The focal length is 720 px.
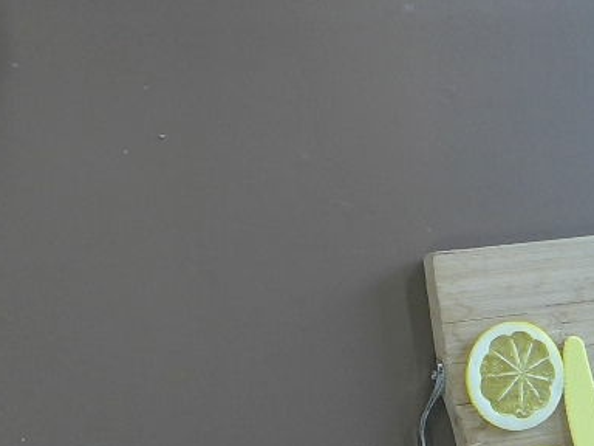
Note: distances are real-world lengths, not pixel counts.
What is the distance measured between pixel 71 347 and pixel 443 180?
23.2 cm

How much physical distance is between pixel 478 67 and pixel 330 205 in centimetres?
13.4

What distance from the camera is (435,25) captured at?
0.449m

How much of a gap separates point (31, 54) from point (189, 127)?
97 millimetres

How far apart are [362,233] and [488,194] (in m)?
0.084

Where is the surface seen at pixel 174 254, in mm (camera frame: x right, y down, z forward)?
(-68, 17, 400)

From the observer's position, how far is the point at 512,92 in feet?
1.483

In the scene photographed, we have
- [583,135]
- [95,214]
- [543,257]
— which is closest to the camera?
[95,214]

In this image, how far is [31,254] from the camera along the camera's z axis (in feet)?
1.270

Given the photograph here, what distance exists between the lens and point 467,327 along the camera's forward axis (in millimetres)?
405

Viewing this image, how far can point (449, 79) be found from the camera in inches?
17.55

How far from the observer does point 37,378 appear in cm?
37.9

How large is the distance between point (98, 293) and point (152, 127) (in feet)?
0.317

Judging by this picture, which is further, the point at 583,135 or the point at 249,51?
the point at 583,135

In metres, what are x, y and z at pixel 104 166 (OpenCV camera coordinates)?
(-0.107, -0.031, 0.400)

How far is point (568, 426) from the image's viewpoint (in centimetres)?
40.4

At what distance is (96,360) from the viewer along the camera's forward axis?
385mm

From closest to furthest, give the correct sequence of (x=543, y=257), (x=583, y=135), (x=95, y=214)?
1. (x=95, y=214)
2. (x=543, y=257)
3. (x=583, y=135)

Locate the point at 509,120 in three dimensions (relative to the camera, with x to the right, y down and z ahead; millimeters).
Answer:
(134, -65, 449)

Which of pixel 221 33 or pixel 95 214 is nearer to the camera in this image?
pixel 95 214

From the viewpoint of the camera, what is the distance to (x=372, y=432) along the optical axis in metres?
0.404

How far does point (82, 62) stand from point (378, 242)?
19.8 cm

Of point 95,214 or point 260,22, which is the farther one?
point 260,22
